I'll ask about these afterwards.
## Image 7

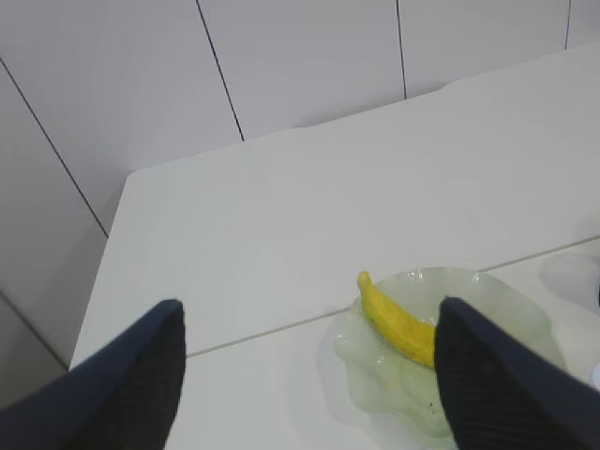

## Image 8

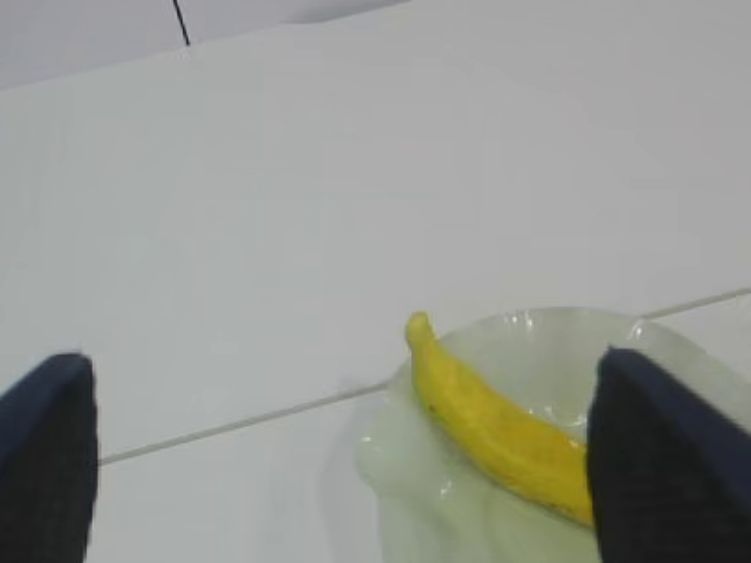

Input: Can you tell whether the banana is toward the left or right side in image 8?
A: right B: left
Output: A
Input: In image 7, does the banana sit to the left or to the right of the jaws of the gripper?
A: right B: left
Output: A
